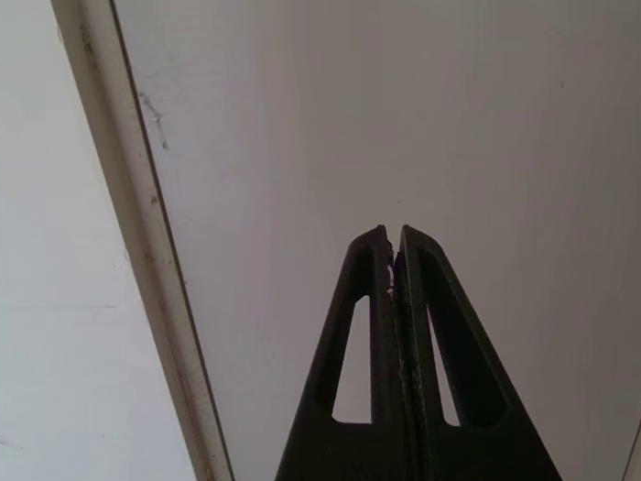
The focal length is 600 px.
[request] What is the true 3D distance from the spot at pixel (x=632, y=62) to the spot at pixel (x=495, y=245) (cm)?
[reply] about 20 cm
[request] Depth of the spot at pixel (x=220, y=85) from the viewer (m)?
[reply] about 0.52 m
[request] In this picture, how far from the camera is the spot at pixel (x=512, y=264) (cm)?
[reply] about 59 cm
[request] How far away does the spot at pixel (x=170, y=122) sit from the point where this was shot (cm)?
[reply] about 54 cm
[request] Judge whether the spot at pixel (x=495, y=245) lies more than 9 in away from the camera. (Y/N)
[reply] Y
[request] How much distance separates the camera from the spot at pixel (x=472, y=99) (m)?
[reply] about 0.51 m
